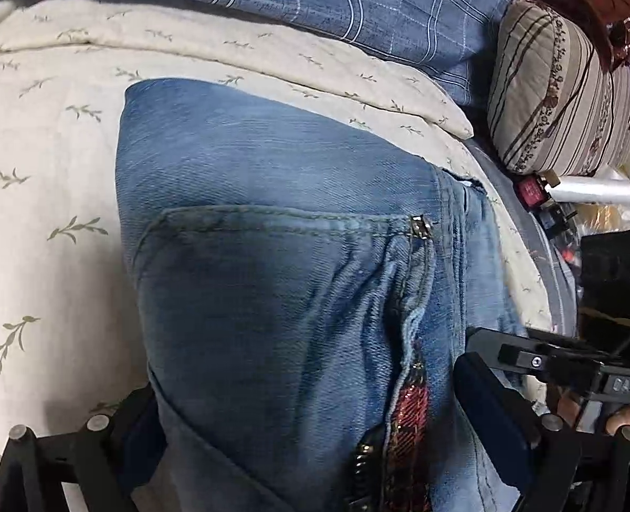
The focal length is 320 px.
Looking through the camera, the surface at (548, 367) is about 12 cm away.
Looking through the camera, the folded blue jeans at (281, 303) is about 8 cm away.
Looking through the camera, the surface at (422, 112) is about 33 cm away.
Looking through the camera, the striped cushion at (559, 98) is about 35 cm away.
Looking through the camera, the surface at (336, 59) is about 30 cm away.
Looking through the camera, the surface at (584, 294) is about 19 cm away.
